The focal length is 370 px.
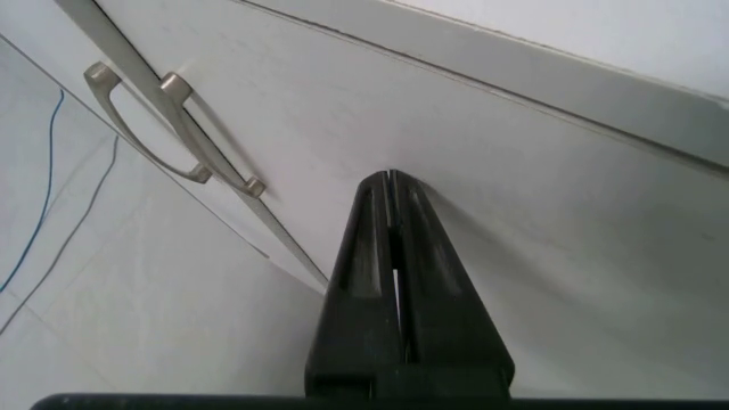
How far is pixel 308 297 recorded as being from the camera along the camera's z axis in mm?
830

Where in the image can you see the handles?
(191, 136)

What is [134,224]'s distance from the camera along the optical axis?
979mm

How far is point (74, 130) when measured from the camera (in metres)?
1.184

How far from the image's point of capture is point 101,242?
3.219 feet

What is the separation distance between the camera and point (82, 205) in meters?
1.049

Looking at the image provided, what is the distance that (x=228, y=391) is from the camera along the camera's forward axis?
2.582 feet

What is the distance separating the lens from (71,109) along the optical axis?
4.017ft
